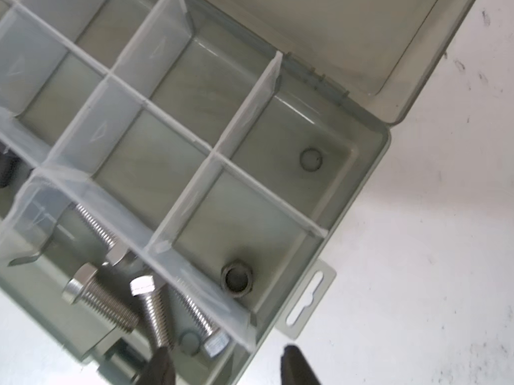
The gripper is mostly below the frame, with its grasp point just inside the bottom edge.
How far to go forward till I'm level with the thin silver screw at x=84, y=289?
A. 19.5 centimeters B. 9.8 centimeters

B

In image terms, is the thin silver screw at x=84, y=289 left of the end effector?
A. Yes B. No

A

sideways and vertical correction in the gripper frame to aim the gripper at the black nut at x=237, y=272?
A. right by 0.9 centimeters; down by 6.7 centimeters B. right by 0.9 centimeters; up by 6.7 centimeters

A

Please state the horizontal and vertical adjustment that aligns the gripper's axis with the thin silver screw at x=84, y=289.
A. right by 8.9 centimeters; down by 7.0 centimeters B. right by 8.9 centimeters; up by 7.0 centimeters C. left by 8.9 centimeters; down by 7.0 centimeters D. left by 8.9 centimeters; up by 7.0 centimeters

C

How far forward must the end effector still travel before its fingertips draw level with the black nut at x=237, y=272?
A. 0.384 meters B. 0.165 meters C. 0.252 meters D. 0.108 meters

D

